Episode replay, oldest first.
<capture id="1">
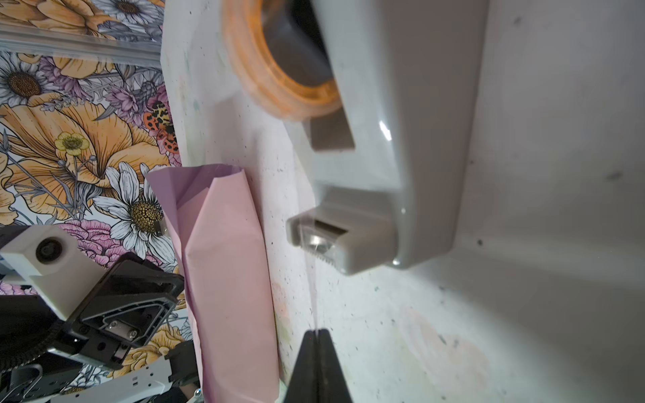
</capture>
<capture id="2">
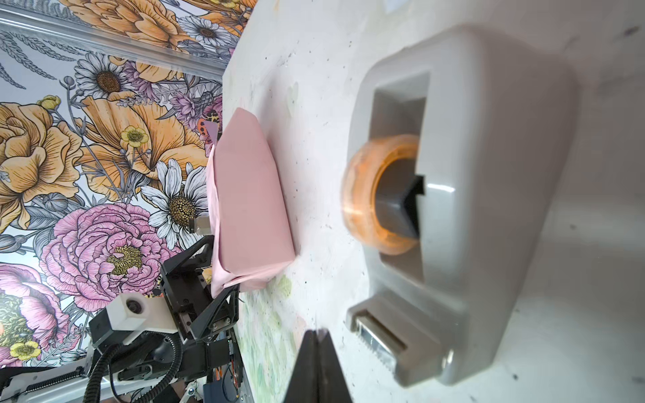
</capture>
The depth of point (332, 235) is 199 mm.
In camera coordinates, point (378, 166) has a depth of 75 mm.
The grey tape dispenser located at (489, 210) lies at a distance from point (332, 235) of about 141 mm.
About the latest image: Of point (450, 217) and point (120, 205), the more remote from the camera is point (120, 205).
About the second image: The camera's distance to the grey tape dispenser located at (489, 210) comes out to 64 mm.
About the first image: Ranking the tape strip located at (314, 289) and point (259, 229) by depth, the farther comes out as point (259, 229).
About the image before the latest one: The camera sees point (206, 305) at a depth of 207 mm.
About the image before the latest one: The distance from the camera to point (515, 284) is 69 mm.
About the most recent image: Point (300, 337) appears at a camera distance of 262 mm.
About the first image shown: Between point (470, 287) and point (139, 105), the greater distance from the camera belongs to point (139, 105).
